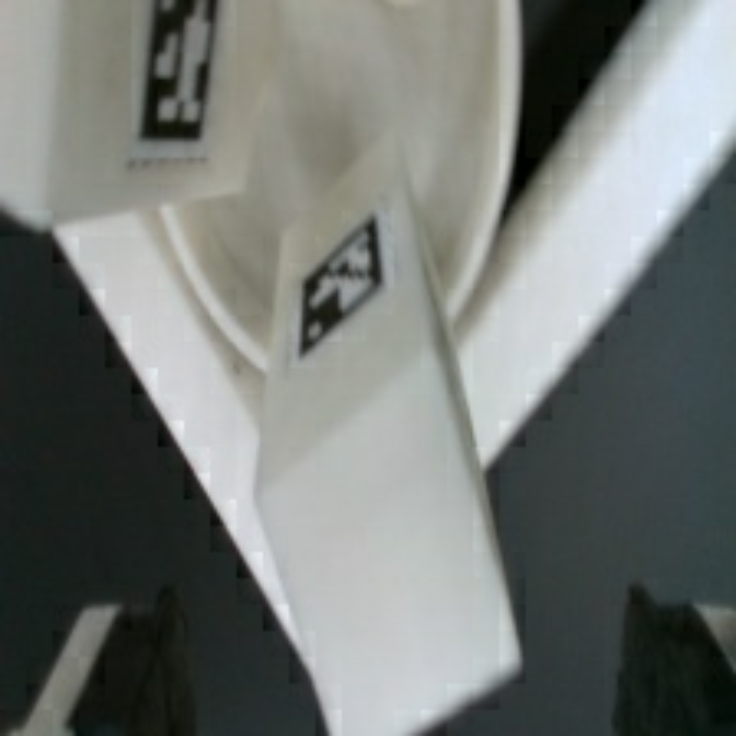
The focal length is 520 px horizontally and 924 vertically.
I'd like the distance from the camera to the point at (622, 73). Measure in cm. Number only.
14.0
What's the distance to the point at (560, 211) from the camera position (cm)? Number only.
13.5
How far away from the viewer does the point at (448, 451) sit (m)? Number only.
0.083
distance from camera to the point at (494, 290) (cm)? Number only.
14.1
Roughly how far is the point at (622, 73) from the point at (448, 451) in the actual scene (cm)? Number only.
9.4
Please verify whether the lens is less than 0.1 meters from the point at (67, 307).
Nope.
